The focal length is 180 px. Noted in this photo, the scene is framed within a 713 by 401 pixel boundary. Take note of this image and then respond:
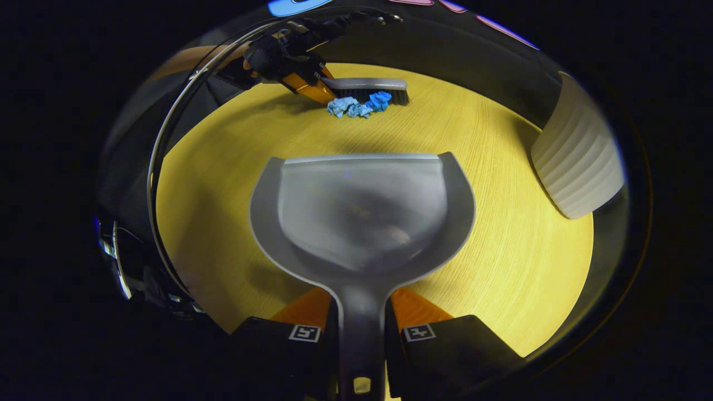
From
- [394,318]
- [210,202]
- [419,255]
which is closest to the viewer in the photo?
[394,318]

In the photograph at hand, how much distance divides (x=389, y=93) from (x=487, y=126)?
7.72 inches

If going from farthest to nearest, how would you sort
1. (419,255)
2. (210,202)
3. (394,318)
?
1. (210,202)
2. (419,255)
3. (394,318)

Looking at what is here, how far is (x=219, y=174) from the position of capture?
0.820 ft

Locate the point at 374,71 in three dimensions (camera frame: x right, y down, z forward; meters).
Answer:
(0.047, -0.434, 0.370)

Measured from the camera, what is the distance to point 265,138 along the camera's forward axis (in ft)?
0.881

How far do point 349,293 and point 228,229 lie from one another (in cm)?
19.3

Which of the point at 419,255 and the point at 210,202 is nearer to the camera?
the point at 419,255

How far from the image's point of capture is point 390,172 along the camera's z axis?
18.0 centimetres

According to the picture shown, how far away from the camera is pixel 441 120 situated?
0.246 meters

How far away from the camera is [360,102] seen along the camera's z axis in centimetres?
26.0

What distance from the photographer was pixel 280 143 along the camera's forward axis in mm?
256

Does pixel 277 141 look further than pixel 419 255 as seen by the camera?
Yes

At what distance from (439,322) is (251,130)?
0.424 meters

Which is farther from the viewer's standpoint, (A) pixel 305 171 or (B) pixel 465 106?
(B) pixel 465 106

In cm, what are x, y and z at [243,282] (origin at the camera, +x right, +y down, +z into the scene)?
(-13.7, 10.4, 16.2)

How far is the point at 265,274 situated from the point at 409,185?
189mm

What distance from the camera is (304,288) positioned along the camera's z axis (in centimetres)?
15.3

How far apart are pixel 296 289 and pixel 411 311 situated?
119 millimetres

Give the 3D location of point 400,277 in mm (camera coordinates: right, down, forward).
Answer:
(34, 66, 128)

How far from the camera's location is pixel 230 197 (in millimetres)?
221

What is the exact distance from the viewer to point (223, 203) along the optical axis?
21.9cm

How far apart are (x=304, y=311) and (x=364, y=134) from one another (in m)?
0.248
